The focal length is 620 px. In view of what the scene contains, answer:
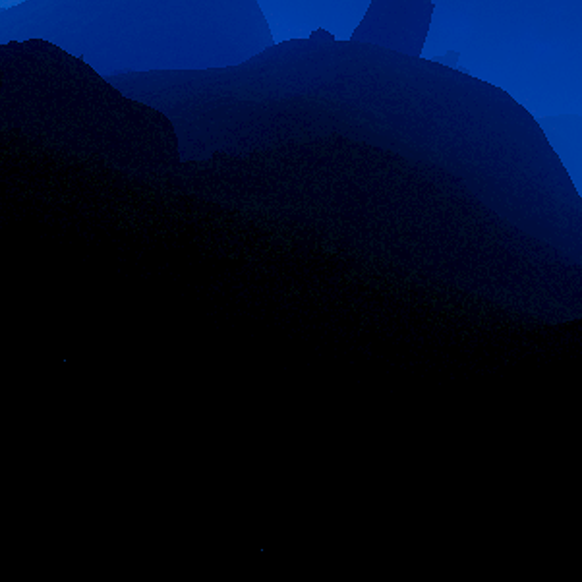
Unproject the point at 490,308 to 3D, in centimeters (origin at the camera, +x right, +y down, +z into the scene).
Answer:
(747, 60, 2358)

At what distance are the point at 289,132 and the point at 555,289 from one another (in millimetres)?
20655

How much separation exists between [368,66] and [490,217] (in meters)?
37.4

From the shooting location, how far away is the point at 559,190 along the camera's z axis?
224 ft

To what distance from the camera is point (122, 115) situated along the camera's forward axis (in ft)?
101

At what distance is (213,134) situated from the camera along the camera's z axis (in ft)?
171

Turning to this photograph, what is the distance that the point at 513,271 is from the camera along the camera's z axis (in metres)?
36.4

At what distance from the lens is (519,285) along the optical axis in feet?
117

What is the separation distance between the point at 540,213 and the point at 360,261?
1647 inches

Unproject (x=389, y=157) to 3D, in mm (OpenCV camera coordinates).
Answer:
(6740, -9114, 41622)

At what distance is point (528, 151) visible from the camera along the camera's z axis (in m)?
69.7

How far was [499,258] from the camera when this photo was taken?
36536 mm

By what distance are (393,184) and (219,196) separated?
13.3 meters

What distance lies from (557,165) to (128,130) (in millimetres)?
58738

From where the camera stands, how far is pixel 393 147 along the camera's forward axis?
51194mm

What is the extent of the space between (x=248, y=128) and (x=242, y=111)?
5533 millimetres

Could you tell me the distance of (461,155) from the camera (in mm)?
60874

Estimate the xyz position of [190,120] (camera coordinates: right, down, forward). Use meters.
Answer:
(-9.16, -15.61, 55.23)
